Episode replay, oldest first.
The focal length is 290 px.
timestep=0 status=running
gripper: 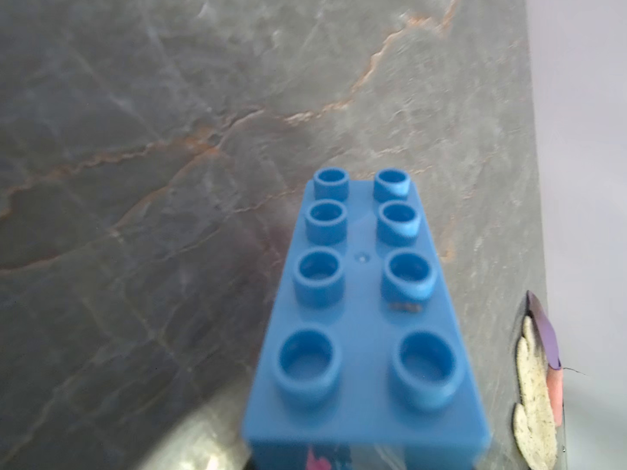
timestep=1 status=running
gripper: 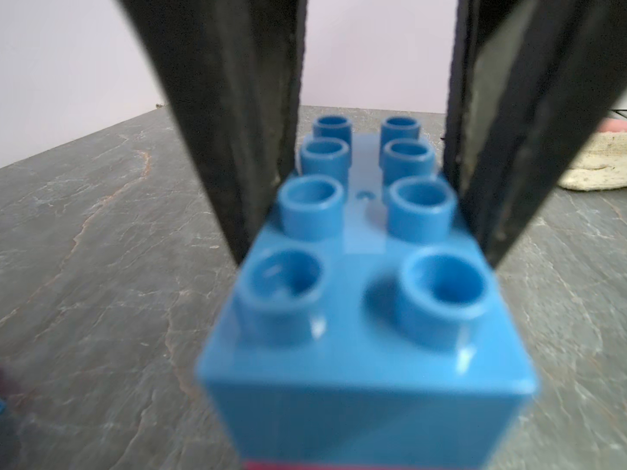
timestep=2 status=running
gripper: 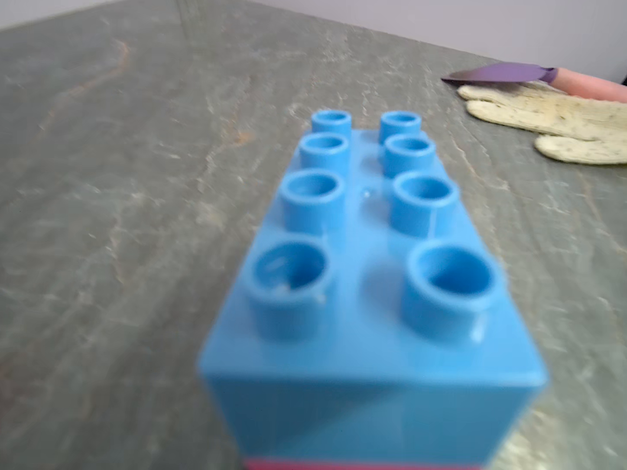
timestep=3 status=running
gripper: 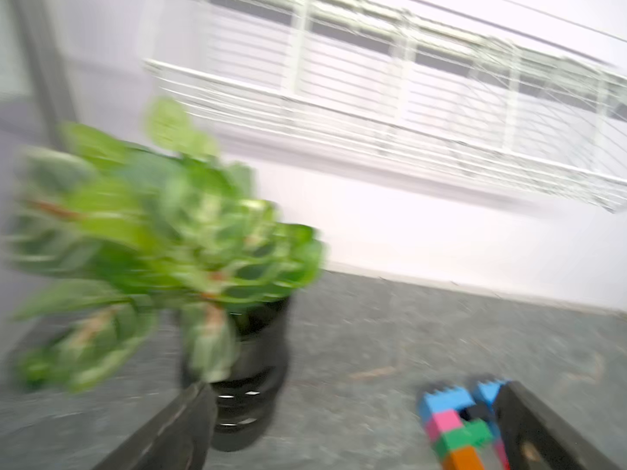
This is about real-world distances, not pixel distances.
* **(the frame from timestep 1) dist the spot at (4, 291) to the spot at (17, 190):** 14 centimetres
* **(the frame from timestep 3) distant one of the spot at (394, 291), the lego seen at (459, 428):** the spot at (394, 291)
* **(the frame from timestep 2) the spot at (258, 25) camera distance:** 39 centimetres
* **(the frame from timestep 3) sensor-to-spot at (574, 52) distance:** 36 centimetres
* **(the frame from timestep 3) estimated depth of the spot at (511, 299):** 56 centimetres
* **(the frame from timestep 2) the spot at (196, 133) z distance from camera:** 23 centimetres
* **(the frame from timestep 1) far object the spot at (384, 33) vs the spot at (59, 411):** the spot at (384, 33)
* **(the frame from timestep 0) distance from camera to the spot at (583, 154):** 37 centimetres
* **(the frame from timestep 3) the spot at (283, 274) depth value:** 19 centimetres
